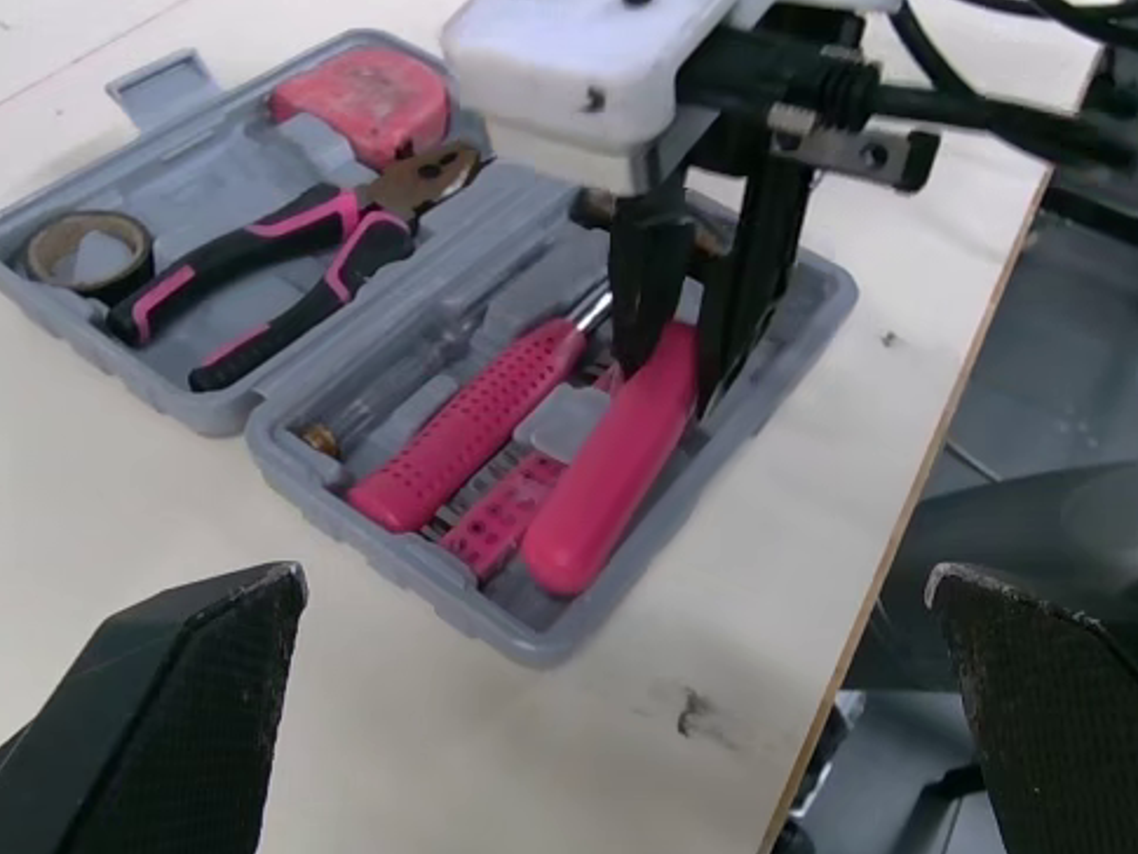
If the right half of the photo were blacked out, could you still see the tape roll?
yes

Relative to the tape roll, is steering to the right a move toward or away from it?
away from

